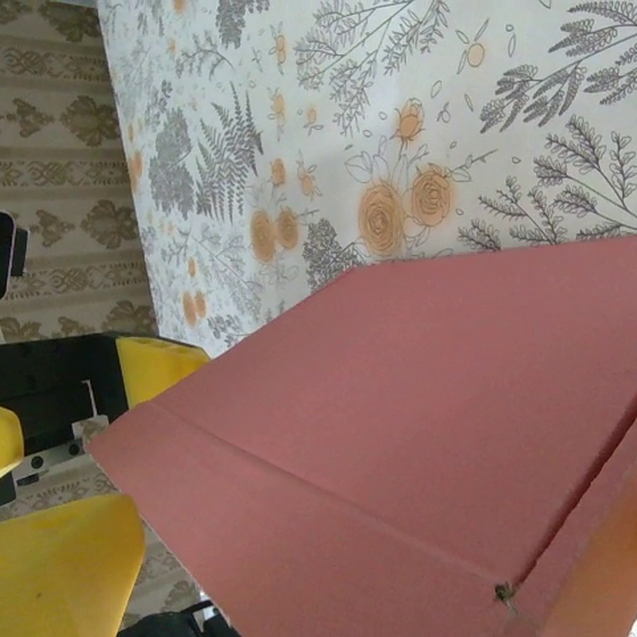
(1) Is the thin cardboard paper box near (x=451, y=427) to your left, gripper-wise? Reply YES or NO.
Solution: NO
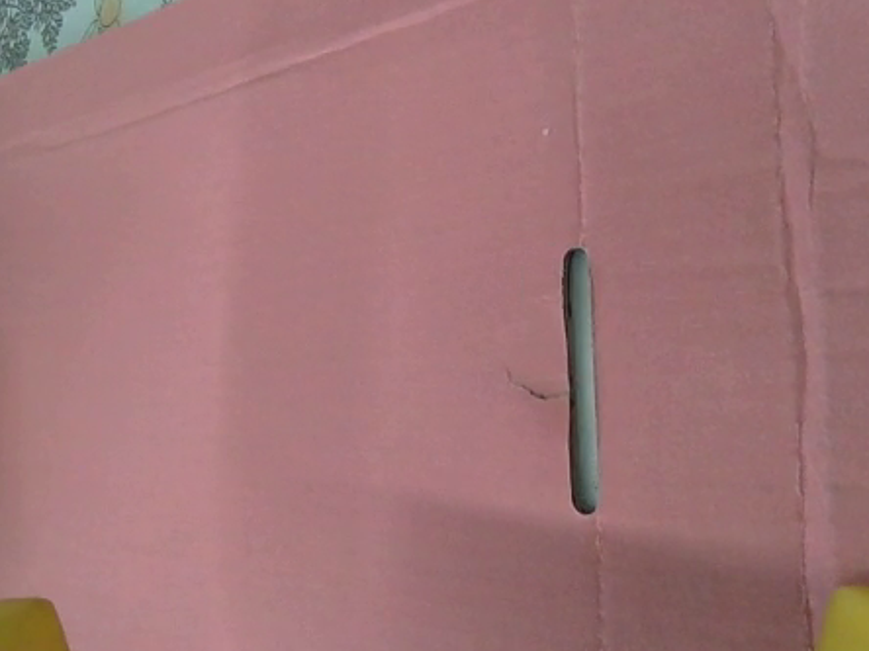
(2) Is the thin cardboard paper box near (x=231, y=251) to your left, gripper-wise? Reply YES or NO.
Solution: YES
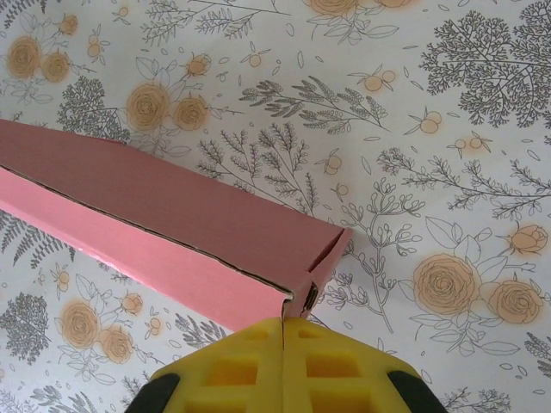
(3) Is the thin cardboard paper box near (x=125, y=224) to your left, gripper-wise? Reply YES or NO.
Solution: YES
